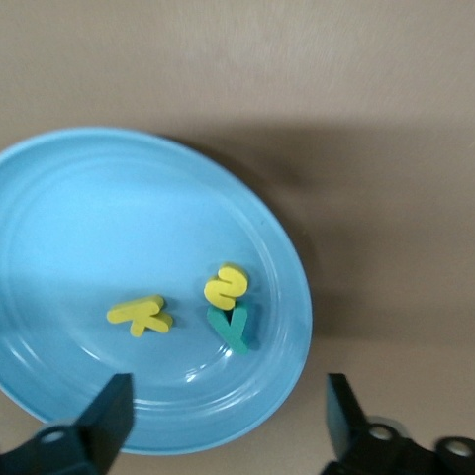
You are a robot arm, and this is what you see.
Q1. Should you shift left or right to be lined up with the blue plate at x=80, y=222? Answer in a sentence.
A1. The blue plate at x=80, y=222 is positioned to the gripper's left.

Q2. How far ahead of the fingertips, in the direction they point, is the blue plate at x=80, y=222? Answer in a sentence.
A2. In the pointing direction, the distance still to close between the jaws and the blue plate at x=80, y=222 is 44 mm.

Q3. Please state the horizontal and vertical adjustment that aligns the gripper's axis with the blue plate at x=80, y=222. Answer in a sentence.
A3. The alignment correction needed for the blue plate at x=80, y=222 in gripper coordinates is 82 mm to the left and 69 mm up.

